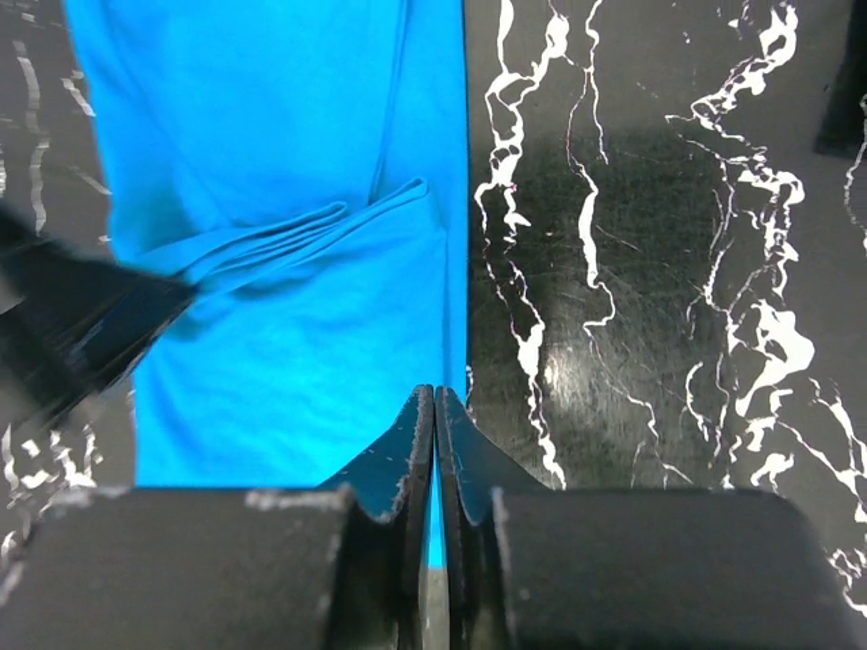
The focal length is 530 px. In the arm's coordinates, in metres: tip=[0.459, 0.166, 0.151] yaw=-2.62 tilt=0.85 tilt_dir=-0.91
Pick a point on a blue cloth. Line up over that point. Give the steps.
Blue cloth: at (281, 138)
Spot straight below the gripper: (477, 359)
Error right in the image: about -0.102 m
Error up in the image: about 0.119 m
Image right, in the arm's axes = (cos(yaw), sin(yaw)) = (cos(-2.62), sin(-2.62)) = (-0.867, -0.498)
Image up, in the arm's axes = (-sin(yaw), cos(yaw)) = (0.498, -0.867)
Move = error right * image right + error up * image up = -0.102 * (-0.867, -0.498) + 0.119 * (0.498, -0.867) = (0.148, -0.052) m
Target = tip + move = (0.459, 0.166) + (0.148, -0.052) = (0.607, 0.114) m
Length of the move = sqrt(0.148^2 + (-0.052)^2) = 0.157 m
Lined up already (within 0.02 m)? 0.157 >= 0.02, so no
